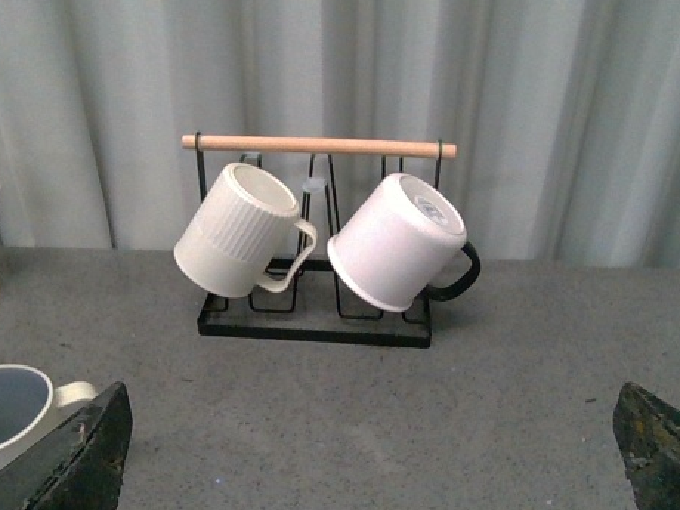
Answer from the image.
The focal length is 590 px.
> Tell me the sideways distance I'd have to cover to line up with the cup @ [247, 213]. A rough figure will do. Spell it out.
Left: six centimetres
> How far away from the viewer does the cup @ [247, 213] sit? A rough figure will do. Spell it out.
Forty-nine centimetres
